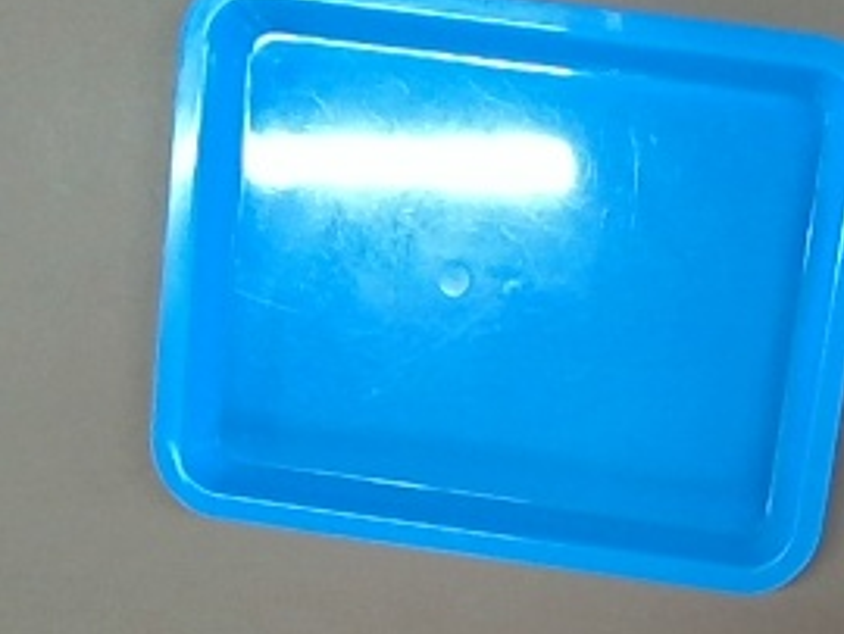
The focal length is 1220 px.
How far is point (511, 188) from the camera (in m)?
0.594
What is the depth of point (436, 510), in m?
0.612
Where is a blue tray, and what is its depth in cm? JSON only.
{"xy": [517, 263], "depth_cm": 60.0}
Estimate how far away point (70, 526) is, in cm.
63.7
